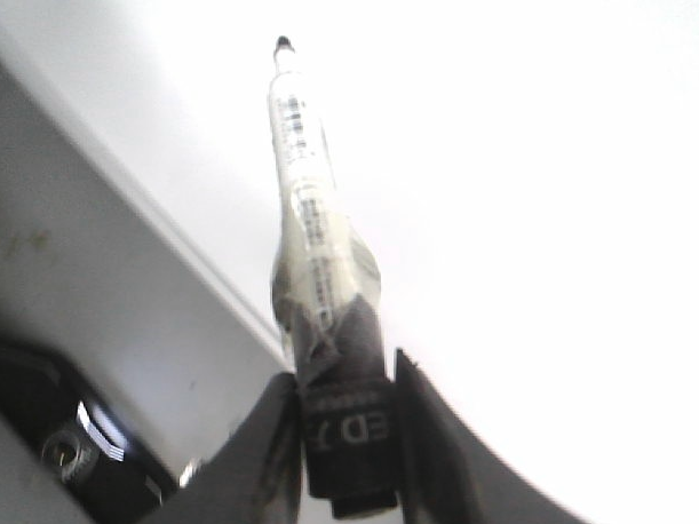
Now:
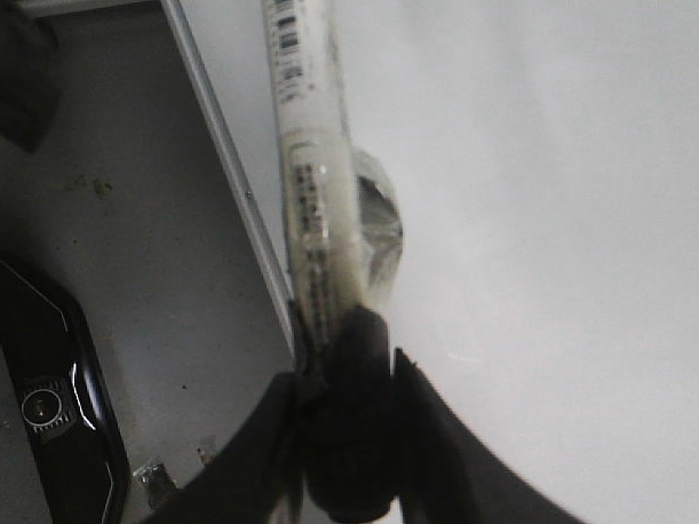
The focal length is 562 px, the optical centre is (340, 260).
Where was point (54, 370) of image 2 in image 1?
[60, 416]
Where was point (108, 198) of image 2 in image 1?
[48, 249]
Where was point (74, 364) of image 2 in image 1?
[80, 406]
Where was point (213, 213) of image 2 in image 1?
hidden
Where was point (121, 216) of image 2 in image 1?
[68, 260]
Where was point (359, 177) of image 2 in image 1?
moved
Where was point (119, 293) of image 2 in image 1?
[96, 329]
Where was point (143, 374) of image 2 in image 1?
[150, 391]
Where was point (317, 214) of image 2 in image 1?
moved
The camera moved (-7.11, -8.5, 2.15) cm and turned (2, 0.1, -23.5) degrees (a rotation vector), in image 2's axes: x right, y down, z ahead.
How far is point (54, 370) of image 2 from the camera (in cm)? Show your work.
Same point in image 1: (60, 416)
Lens distortion: small
Corrected for the turn = (60, 416) rotated by (-2, -0.1, 23.5) degrees = (14, 311)
Disparity in y = 311 - 370 = -59 px
Pixels from centre = 311 - 260 = 51 px
Depth = (focal length * move down - pixels from centre * move ahead) / disparity = (562 * (-8.5) - 51 * 2.15) / (-59) = (-4777 - 109.65) / (-59) = -4886.65 / (-59) = 82.8 cm
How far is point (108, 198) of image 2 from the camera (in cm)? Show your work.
Same point in image 1: (48, 249)
Lens distortion: small
Corrected for the turn = (48, 249) rotated by (-2, -0.1, 23.5) degrees = (72, 153)
Disparity in y = 153 - 198 = -45 px
Pixels from centre = 153 - 260 = -107 px
Depth = (focal length * move down - pixels from centre * move ahead) / disparity = (562 * (-8.5) - (-107) * 2.15) / (-45) = (-4777 - (-230.05)) / (-45) = -4546.95 / (-45) = 101.0 cm
